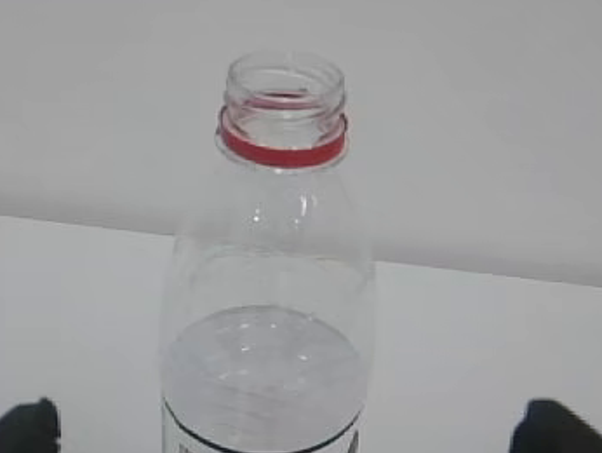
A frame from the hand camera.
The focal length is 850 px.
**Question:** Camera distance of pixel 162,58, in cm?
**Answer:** Roughly 48.2 cm from the viewpoint.

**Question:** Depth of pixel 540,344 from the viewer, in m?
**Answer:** The depth is 0.478 m.

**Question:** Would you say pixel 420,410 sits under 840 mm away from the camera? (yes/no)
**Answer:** Yes.

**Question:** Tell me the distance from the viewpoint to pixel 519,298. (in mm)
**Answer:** Its depth is about 512 mm.

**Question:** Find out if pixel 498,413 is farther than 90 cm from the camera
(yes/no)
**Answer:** No.

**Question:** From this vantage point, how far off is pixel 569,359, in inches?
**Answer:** About 18.4 in from the camera.

